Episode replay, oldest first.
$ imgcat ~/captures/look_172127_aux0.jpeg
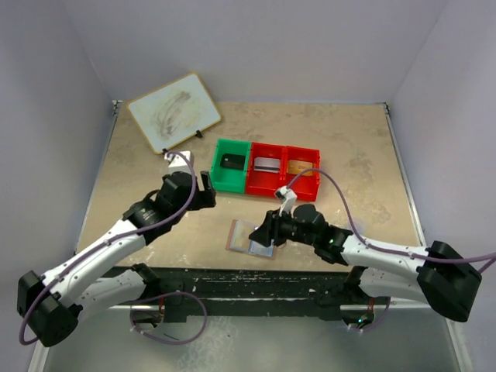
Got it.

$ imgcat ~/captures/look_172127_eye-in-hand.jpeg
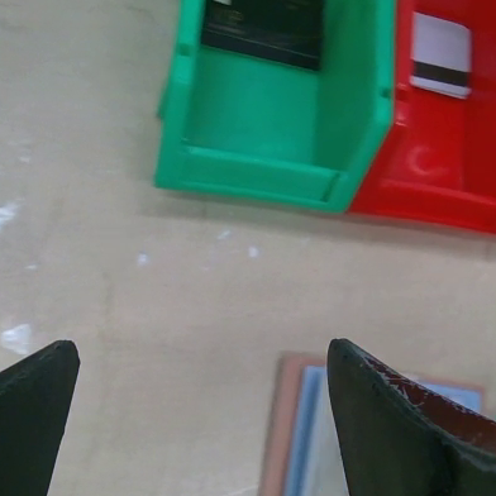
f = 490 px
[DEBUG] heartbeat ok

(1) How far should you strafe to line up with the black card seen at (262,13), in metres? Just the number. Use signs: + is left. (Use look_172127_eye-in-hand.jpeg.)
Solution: -0.034
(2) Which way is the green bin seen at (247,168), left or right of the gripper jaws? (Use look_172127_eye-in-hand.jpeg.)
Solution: right
